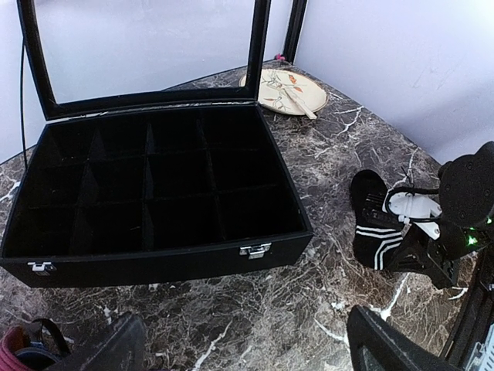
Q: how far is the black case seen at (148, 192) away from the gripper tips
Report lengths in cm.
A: 26.3cm
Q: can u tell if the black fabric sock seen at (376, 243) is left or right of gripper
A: right
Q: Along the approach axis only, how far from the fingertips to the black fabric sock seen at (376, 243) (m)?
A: 0.214m
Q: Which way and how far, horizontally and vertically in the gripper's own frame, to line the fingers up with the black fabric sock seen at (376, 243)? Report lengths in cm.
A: 19.0cm right, then 12.5cm down
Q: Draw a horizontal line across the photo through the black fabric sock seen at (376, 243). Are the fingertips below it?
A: yes
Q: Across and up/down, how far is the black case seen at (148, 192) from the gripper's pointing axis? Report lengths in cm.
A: 11.8cm left, then 5.3cm down
